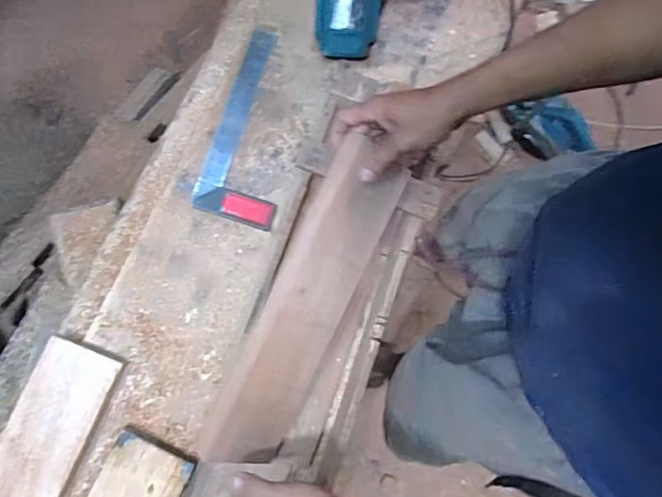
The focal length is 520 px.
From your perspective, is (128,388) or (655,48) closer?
(655,48)

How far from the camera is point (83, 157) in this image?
1.183 metres

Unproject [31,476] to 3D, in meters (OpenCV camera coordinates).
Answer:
(-0.383, 0.291, 0.643)

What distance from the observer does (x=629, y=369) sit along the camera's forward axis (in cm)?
37.3

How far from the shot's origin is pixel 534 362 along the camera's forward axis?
467mm

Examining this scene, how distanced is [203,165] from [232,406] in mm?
347

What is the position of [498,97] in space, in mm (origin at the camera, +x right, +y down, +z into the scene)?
(157, -145, 511)

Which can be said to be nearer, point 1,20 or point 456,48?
point 456,48

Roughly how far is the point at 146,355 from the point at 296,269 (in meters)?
0.288

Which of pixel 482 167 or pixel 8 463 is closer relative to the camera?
pixel 8 463

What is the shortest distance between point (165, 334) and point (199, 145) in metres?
0.282

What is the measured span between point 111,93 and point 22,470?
1.293 m

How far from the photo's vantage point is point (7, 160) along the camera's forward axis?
150.7 cm

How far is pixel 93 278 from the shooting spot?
72.2cm

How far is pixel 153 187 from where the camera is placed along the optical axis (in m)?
0.753

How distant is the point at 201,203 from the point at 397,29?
1.386 ft

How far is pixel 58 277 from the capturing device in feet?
3.041

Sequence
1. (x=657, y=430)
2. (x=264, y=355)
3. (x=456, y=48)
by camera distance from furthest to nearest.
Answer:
1. (x=456, y=48)
2. (x=264, y=355)
3. (x=657, y=430)

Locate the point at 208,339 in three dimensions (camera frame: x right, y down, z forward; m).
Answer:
(-0.175, 0.127, 0.729)

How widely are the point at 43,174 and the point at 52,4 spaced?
0.575 m

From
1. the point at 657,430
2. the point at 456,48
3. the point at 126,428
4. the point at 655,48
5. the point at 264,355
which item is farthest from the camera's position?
the point at 456,48

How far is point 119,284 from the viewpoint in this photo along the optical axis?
2.346 feet

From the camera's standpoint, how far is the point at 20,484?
64.0cm
